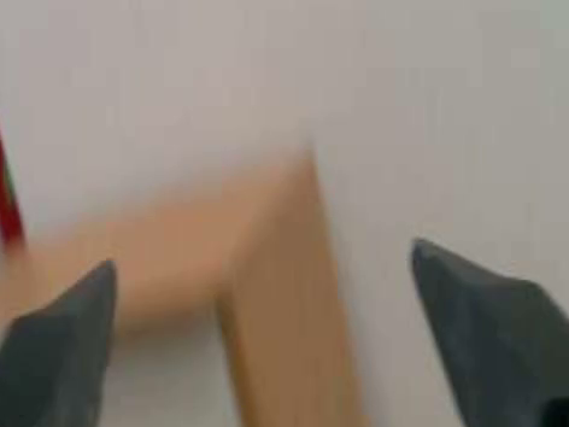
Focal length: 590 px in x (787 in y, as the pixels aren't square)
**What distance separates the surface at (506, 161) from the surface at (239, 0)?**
Somewhere around 34.2 centimeters.

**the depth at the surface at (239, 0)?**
I'd estimate 71.4 centimeters.

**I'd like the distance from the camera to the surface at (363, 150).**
Estimated at 72.3 centimeters.

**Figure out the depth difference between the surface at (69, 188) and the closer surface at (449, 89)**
10.6 centimeters, approximately.

